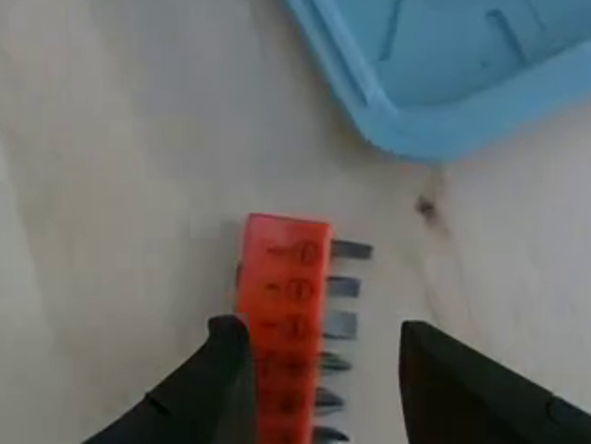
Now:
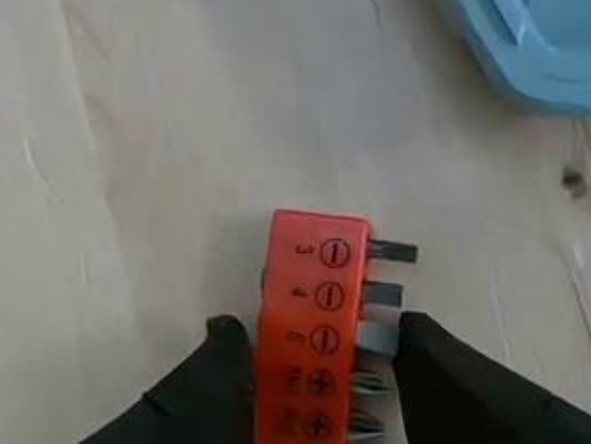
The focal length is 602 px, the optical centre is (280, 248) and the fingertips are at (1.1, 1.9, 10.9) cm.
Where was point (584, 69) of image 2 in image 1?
[428, 127]
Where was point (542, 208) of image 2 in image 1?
[401, 230]
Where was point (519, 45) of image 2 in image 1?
[371, 108]
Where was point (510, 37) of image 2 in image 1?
[363, 101]
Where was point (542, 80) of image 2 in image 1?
[393, 135]
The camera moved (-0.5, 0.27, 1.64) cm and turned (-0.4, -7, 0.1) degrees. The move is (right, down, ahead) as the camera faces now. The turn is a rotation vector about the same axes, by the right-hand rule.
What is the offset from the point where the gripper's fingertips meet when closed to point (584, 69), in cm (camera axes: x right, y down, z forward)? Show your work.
Match in image 1: (428, 127)
Lens distortion: small
Without the rotation = (428, 127) rotated by (0.4, 7, -0.1) degrees = (509, 117)
Disparity in x = 509 - 584 = -75 px
Pixels from centre = 509 - 280 = 229 px
Depth = (focal length × move right - pixels from centre × move ahead) / disparity = (602 × (-0.5) - 229 × 1.64) / (-75) = (-301 - 375.56) / (-75) = -676.56 / (-75) = 9.0 cm
Right of the camera = (x - centre x) × depth / focal length = (584 - 280) × 9.0 / 602 = 4.5 cm
Down from the camera = (y - centre y) × depth / focal length = (69 - 248) × 9.0 / 602 = -2.7 cm
From the fingertips = (right, down, depth) - fingertips = (4.5, -2.7, 9.0) - (1.1, 1.9, 10.9) = (3.4, -4.6, -1.9) cm
Between the fingers? no
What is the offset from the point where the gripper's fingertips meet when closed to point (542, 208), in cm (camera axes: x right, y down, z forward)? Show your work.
Match in image 1: (401, 230)
Lens distortion: small
Without the rotation = (401, 230) rotated by (0.4, 7, -0.1) degrees = (480, 225)
Disparity in x = 480 - 542 = -62 px
Pixels from centre = 480 - 280 = 200 px
Depth = (focal length × move right - pixels from centre × move ahead) / disparity = (602 × (-0.5) - 200 × 1.64) / (-62) = (-301 - 328) / (-62) = -629 / (-62) = 10.1 cm
Right of the camera = (x - centre x) × depth / focal length = (542 - 280) × 10.1 / 602 = 4.4 cm
Down from the camera = (y - centre y) × depth / focal length = (208 - 248) × 10.1 / 602 = -0.7 cm
From the fingertips = (right, down, depth) - fingertips = (4.4, -0.7, 10.1) - (1.1, 1.9, 10.9) = (3.3, -2.6, -0.8) cm
Between the fingers? no
